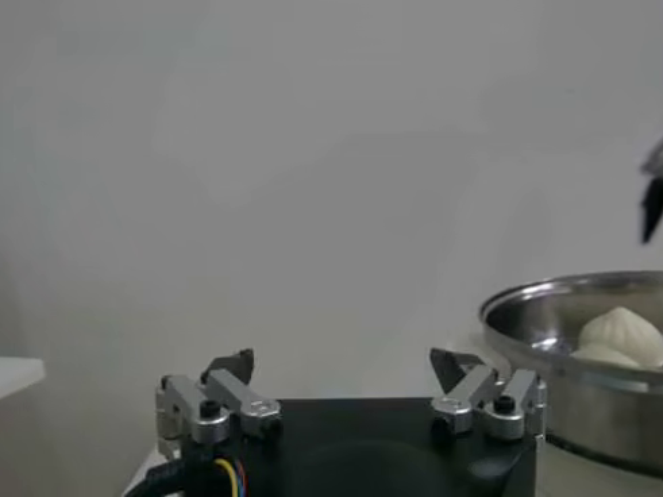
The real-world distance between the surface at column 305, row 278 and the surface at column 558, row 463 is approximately 44.1cm.
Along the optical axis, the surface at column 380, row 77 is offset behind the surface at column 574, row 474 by 33.0cm.
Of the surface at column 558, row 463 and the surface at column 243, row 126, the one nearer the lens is the surface at column 558, row 463.
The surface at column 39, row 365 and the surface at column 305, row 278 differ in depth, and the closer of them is the surface at column 39, row 365.
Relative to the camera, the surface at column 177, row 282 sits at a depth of 70.3cm.
